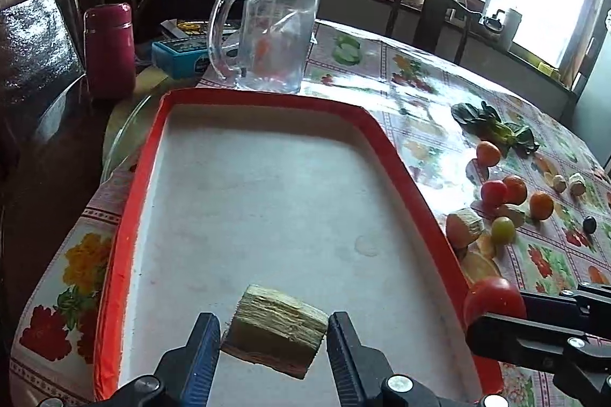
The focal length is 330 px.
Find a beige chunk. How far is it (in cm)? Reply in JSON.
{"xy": [275, 338], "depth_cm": 11.1}
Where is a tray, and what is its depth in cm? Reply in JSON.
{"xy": [408, 186], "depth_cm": 25.3}
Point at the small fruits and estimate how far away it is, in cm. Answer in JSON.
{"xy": [516, 189], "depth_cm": 29.6}
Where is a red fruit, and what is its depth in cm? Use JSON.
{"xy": [494, 300], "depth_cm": 11.5}
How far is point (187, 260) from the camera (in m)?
0.200
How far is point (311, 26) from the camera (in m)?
0.309
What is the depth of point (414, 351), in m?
0.179
